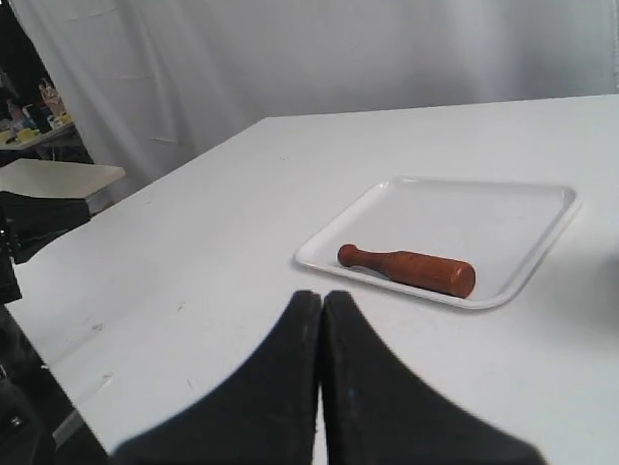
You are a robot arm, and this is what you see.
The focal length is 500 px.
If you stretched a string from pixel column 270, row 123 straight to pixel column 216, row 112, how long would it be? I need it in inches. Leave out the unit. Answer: 18.4
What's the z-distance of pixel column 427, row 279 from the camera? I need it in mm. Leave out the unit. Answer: 421
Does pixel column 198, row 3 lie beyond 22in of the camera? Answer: yep
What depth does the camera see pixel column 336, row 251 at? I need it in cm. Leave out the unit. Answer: 55.3
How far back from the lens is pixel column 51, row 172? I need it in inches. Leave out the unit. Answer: 72.2
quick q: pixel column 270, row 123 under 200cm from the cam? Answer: yep
